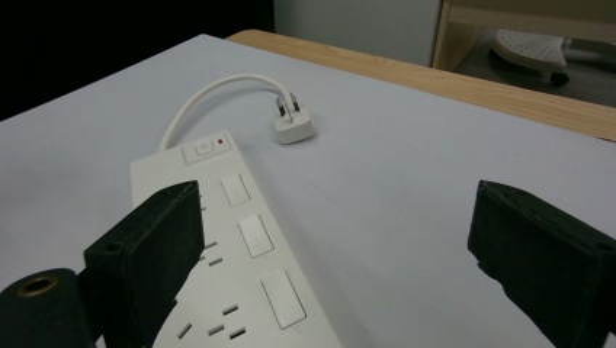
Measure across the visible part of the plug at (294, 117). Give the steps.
Real size ≈ 3.2 cm
Edge pixels: (275, 123), (309, 114)
Apparent size = √((309 − 275)² + (123 − 114)²) = 35 px
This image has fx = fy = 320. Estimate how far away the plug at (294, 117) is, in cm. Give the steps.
Depth = focal length × real size ÷ apparent size = 320 × 3.2 ÷ 35 = 29.3 cm
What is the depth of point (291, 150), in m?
0.284
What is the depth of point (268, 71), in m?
0.403
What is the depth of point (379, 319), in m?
0.171
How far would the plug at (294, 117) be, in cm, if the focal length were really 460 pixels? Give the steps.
Depth = focal length × real size ÷ apparent size = 460 × 3.2 ÷ 35 = 42.1 cm
